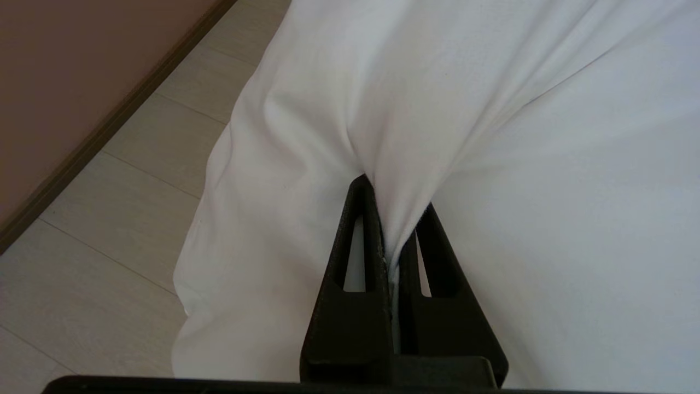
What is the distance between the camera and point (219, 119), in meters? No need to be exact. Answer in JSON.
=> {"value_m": 0.87}
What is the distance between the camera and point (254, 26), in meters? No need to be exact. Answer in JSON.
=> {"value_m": 0.97}
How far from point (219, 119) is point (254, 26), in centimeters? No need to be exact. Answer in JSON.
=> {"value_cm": 30}
